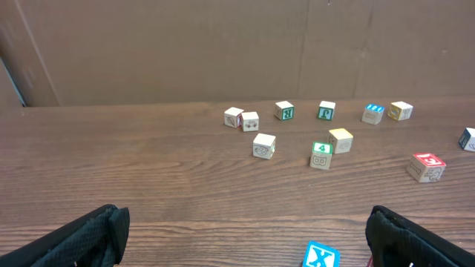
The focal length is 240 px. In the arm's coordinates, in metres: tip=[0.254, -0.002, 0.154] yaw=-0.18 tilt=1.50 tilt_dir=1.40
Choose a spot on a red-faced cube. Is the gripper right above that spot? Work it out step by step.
Red-faced cube: at (426, 167)
Where the gripper would land: below the image
Gap right in the image ≈ 0.261 m
Gap up in the image ≈ 0.202 m
Image right, in the arm's axes = (cos(yaw), sin(yaw)) = (cos(-0.18), sin(-0.18)) = (0.984, -0.179)
Image up, in the arm's axes = (-sin(yaw), cos(yaw)) = (0.179, 0.984)
Move = gap right · image right + gap up · image up = 0.261 · (0.984, -0.179) + 0.202 · (0.179, 0.984) = (0.293, 0.152) m
Goal = tip + move = (0.254, -0.002) + (0.293, 0.152) = (0.547, 0.150) m
Length of the move = √(0.293² + 0.152²) = 0.330 m
Lined up (within 0.02 m)? 0.330 ≥ 0.02, so no
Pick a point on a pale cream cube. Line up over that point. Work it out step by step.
Pale cream cube: at (264, 140)
Where the gripper would land: below the image
Gap right in the image ≈ 0.041 m
Gap up in the image ≈ 0.273 m
Image right, in the arm's axes = (cos(yaw), sin(yaw)) = (cos(-0.18), sin(-0.18)) = (0.984, -0.179)
Image up, in the arm's axes = (-sin(yaw), cos(yaw)) = (0.179, 0.984)
Move = gap right · image right + gap up · image up = 0.041 · (0.984, -0.179) + 0.273 · (0.179, 0.984) = (0.089, 0.261) m
Goal = tip + move = (0.254, -0.002) + (0.089, 0.261) = (0.343, 0.259) m
Length of the move = √(0.089² + 0.261²) = 0.276 m
Lined up to begin with (within 0.02 m)? 0.276 ≥ 0.02, so no
